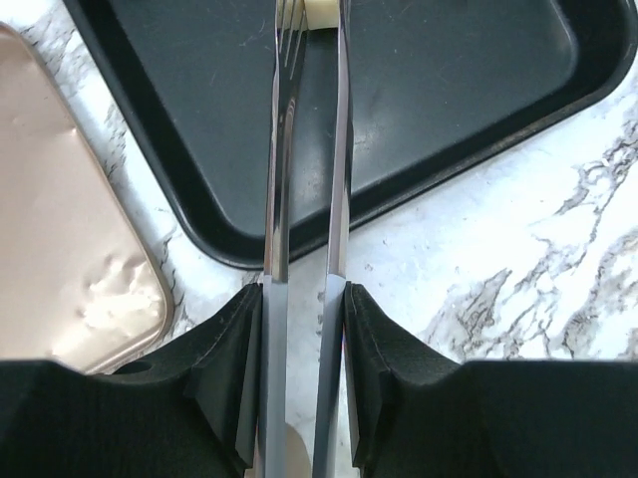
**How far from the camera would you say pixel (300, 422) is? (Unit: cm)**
20.8 cm

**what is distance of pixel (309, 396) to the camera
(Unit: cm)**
20.8 cm

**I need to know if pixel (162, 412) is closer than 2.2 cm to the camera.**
no

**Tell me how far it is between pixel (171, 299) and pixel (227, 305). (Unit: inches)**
4.0 in

